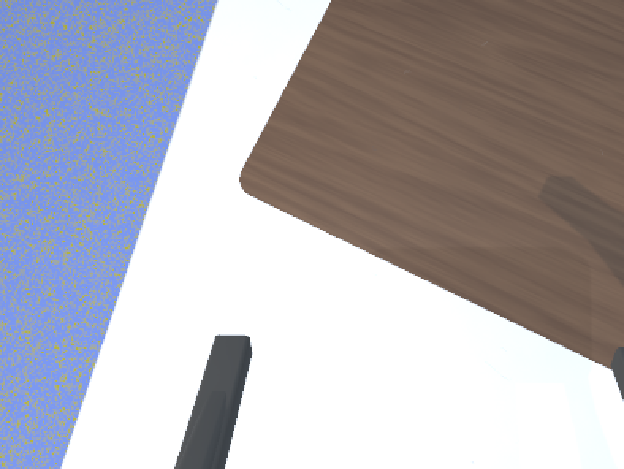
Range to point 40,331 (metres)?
1.149

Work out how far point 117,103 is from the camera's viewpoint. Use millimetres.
1196

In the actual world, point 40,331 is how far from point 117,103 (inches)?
16.8

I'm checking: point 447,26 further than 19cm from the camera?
yep

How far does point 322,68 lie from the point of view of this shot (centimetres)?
35.6

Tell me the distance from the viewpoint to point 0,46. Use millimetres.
1257

